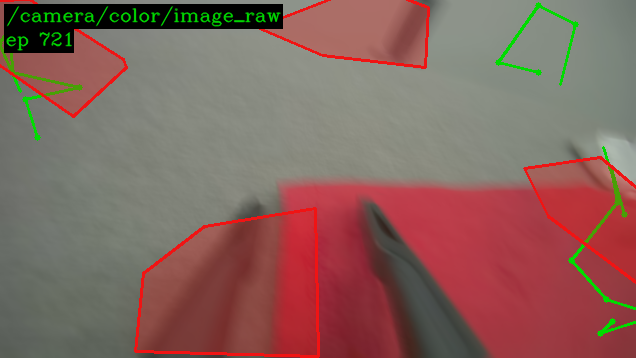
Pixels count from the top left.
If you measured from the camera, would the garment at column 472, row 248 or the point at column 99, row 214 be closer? the point at column 99, row 214
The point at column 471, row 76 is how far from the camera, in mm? 591 mm
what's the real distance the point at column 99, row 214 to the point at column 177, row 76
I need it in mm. 103 mm
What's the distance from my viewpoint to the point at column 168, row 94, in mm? 145 mm
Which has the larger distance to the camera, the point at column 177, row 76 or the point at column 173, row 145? the point at column 177, row 76
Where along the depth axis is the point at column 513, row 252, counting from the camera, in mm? 125 mm
